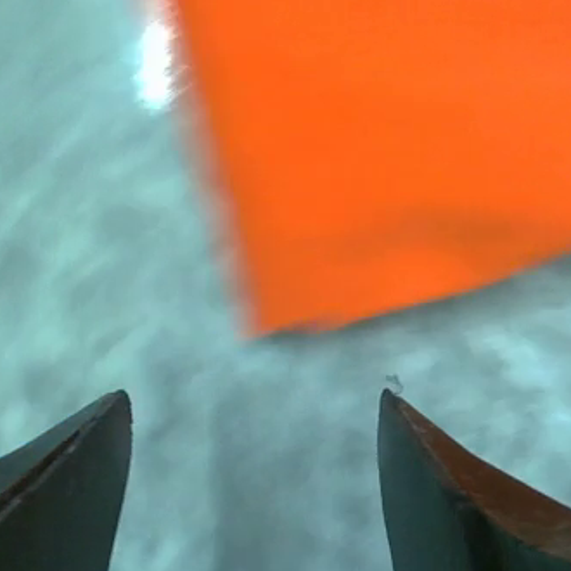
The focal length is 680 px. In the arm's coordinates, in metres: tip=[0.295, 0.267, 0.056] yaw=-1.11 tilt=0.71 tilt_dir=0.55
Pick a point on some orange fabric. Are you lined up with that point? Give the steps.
Orange fabric: pixel (455, 101)
Spot straight below the gripper: (270, 367)
Offset right in the image ≈ 0.047 m
Offset up in the image ≈ 0.069 m
Image right, in the arm's axes = (cos(yaw), sin(yaw)) = (cos(-1.11), sin(-1.11)) = (0.445, -0.896)
Image up, in the arm's axes = (-sin(yaw), cos(yaw)) = (0.896, 0.445)
Move = offset right × image right + offset up × image up = 0.047 × (0.445, -0.896) + 0.069 × (0.896, 0.445) = (0.083, -0.011) m
New position = tip + move = (0.295, 0.267) + (0.083, -0.011) = (0.378, 0.256) m
Distance to move = √(0.083² + (-0.011)²) = 0.084 m
Lined up (within 0.02 m)? 0.084 ≥ 0.02, so no
